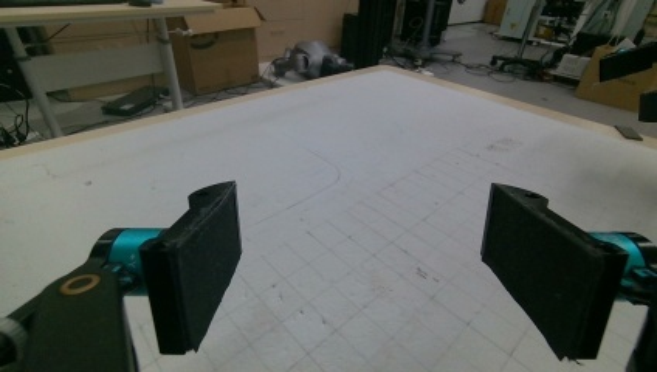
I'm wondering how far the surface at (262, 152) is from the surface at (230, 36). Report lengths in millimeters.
approx 2240 mm
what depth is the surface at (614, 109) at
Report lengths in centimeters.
It's about 239.7 cm away.
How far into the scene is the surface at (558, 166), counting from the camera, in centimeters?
35.1 cm, roughly.
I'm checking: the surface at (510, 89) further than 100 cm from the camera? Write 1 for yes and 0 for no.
1
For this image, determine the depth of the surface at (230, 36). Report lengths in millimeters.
The surface at (230, 36) sits about 2272 mm away.
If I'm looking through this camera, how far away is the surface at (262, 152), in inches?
About 13.7 in from the camera.
